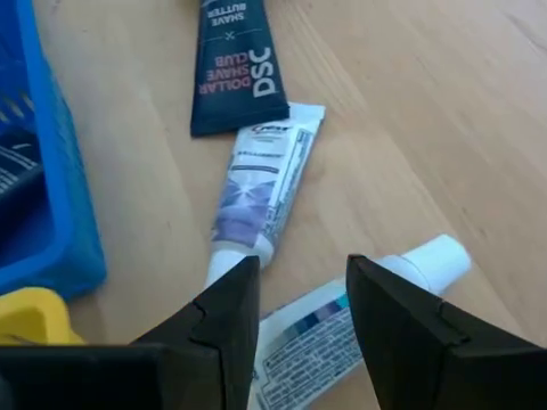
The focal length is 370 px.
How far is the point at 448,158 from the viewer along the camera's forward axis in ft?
0.531

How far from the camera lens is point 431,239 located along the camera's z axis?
146mm

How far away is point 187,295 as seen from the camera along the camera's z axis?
139mm

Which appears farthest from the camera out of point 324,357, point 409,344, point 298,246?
point 298,246

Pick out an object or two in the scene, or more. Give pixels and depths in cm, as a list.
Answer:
- white tube (310, 335): 11.7 cm
- dark tube (231, 57): 16.9 cm

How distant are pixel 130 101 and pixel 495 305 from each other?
180 mm

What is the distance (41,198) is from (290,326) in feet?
0.374

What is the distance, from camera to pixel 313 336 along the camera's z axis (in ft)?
0.384

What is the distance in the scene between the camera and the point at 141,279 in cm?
14.1

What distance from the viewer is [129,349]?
0.034 metres

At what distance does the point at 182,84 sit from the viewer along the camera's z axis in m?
0.183

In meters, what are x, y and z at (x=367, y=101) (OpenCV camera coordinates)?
(0.045, -0.049, 0.176)

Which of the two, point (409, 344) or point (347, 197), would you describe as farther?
point (347, 197)

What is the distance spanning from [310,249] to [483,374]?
98 mm

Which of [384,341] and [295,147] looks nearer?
[384,341]

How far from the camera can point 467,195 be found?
0.154 m

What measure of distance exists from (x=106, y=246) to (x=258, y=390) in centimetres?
8.2

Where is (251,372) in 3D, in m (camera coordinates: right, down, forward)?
(-0.005, 0.040, 0.087)
